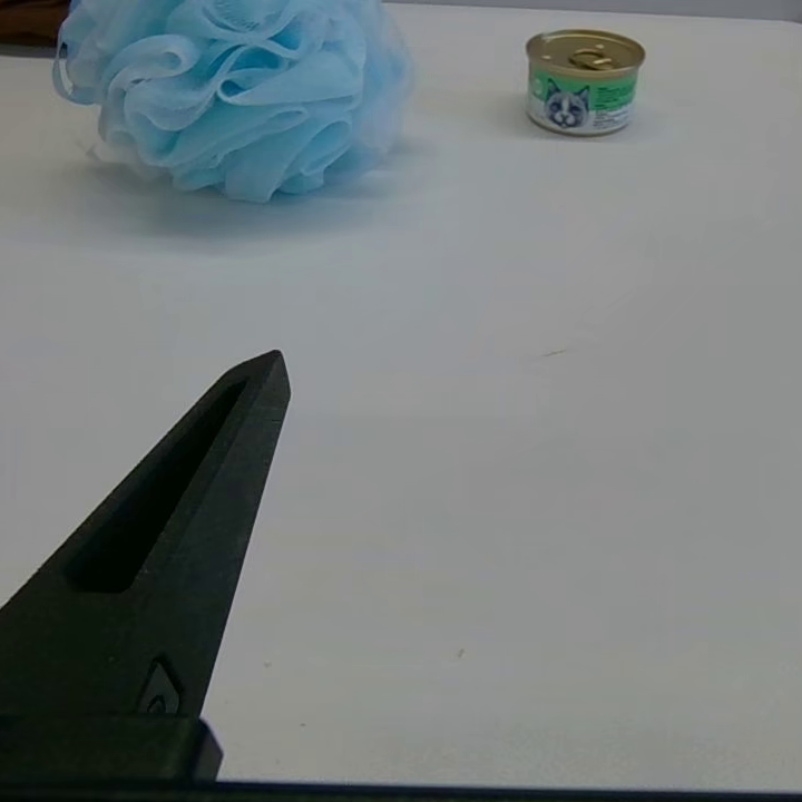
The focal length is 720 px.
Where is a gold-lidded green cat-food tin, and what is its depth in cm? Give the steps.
Position in the image: (584, 80)
Edges: (528, 82), (636, 82)
Size in the image = 636 - 528 = 108 px
Physical size ≈ 6.9 cm
Distance from the camera = focal length × physical size / size in the image = 720 × 6.9 / 108 = 46.0 cm
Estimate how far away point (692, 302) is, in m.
0.36
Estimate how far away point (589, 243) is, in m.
0.39
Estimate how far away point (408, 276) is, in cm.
36.2
